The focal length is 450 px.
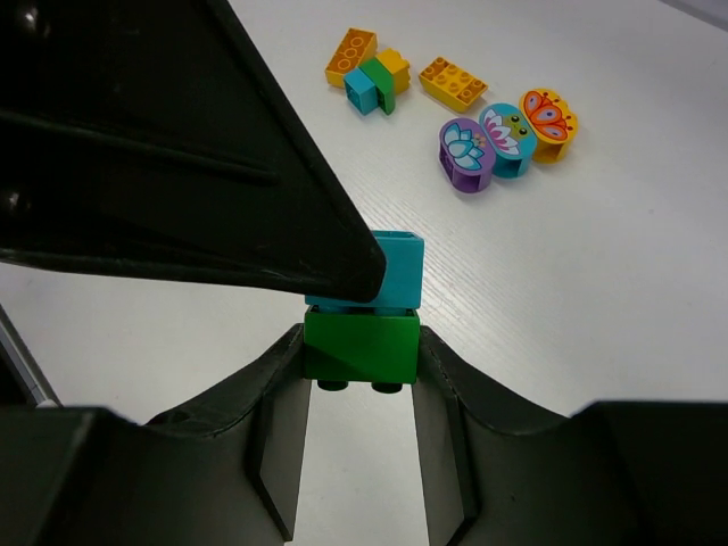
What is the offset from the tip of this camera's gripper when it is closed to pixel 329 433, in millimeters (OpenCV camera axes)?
(-24, 107, 201)

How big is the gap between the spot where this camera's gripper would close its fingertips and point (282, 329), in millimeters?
249

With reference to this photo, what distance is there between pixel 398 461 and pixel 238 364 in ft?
0.50

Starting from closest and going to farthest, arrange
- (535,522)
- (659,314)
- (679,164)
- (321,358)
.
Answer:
(535,522), (321,358), (659,314), (679,164)

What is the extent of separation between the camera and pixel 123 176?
0.08 metres

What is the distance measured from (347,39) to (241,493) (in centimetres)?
49.6

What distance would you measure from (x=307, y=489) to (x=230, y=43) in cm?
33.1

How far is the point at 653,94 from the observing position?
16.58 inches

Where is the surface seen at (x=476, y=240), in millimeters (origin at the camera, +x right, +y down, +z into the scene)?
(101, -27, 392)

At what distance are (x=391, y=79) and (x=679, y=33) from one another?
293 mm

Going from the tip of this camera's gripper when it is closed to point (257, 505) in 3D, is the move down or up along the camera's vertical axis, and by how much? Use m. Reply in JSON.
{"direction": "down", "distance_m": 0.019}

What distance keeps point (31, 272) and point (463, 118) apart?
0.45 m

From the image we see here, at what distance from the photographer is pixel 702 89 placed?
1.364ft

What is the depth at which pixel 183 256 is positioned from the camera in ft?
0.29

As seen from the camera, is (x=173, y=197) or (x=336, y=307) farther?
(x=336, y=307)

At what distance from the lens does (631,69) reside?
0.43 meters

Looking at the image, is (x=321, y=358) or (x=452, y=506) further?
(x=321, y=358)

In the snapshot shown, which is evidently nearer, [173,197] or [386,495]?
[173,197]

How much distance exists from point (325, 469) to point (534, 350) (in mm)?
186

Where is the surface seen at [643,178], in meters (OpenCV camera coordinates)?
(0.250, -0.082, 0.392)

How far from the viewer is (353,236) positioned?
10.2 cm

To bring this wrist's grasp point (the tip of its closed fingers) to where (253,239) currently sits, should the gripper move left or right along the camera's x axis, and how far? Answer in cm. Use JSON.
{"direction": "left", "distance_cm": 2.2}

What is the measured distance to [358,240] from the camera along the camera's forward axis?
0.10 m

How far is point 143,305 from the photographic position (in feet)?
1.36

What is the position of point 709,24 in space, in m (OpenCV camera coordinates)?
(0.347, -0.246, 0.442)

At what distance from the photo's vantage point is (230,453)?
6.0 cm

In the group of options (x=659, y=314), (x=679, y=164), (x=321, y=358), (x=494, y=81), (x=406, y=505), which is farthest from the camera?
(x=494, y=81)
